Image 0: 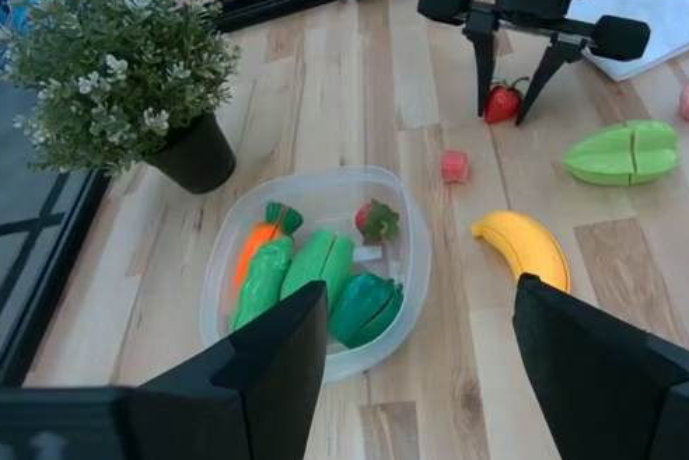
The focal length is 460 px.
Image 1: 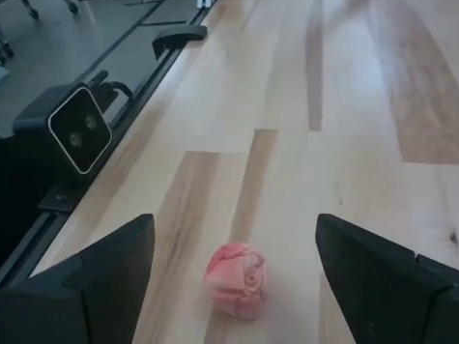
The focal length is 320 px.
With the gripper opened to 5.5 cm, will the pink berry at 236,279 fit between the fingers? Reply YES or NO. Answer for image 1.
YES.
